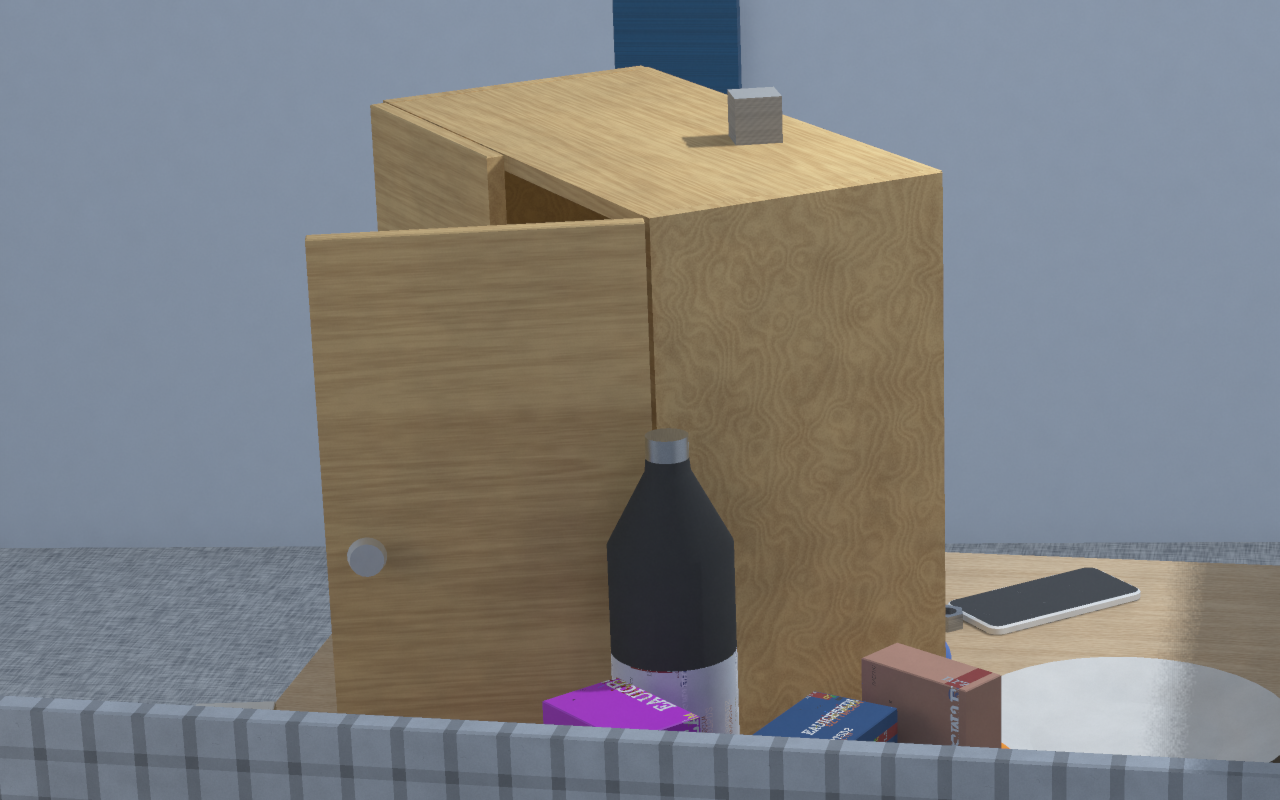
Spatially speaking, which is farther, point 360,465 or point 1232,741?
point 1232,741

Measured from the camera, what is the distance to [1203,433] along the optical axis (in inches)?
204.06

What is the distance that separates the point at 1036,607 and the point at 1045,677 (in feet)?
0.568

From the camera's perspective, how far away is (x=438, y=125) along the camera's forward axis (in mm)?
2476

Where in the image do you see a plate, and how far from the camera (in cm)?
[1139,710], 243.8 cm

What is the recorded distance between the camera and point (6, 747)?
6.127ft

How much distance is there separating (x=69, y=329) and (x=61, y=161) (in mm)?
290

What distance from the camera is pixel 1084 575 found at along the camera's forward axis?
271.1 centimetres

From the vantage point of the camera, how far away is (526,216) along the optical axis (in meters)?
2.645

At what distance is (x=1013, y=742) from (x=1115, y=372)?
284.8 centimetres

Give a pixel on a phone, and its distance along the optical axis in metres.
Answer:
[1045,600], 2.658 metres

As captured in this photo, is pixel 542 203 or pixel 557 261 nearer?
pixel 557 261

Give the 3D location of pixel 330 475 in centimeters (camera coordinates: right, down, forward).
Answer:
(-21.6, 5.3, 219.0)

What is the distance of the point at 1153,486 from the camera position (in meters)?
5.218

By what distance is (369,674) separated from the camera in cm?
223.6

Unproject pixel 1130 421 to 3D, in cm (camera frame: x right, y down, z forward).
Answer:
(80.9, 3.5, 518.7)

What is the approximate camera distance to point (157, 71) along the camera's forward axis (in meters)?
5.144

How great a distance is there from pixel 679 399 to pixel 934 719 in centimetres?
29.8
